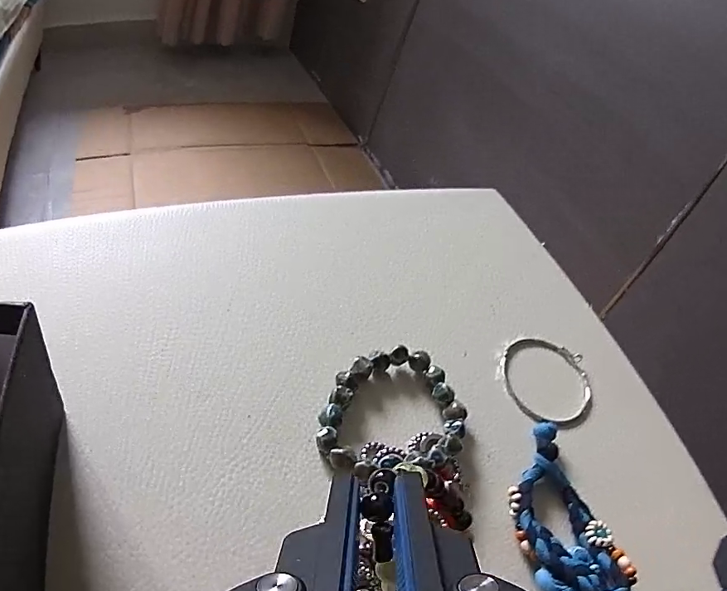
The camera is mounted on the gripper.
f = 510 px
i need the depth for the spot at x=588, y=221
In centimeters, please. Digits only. 66.7
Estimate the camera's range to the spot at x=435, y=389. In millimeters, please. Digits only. 211
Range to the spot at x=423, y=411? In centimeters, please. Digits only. 20.9
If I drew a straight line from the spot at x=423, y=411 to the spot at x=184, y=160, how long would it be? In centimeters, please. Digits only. 96.7
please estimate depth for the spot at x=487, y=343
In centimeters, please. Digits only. 24.5
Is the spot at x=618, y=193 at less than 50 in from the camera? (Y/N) Y
